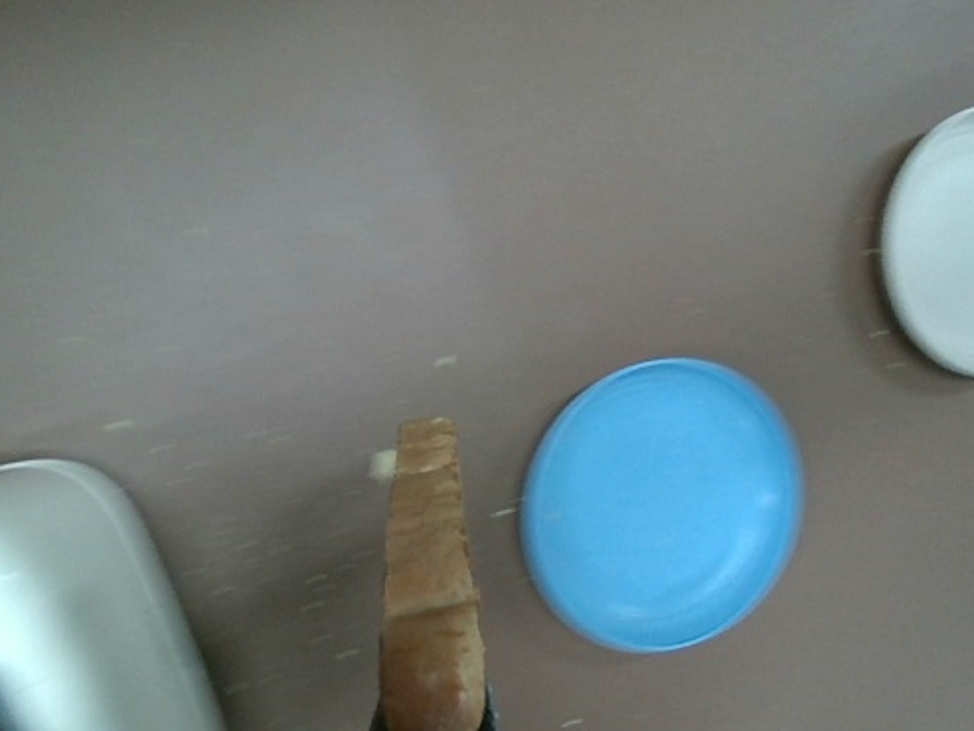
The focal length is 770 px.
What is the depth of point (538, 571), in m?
0.494
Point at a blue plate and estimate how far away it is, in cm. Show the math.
Position in the image: (662, 490)
Edge pixels: (661, 360), (661, 649)
Apparent size = 649 - 360 = 289 px
Real size: about 19.7 cm
Distance from the camera = focal length * real size / apparent size = 770 * 19.7 / 289 = 52.5 cm
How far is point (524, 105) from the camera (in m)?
0.485
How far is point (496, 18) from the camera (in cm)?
47.6
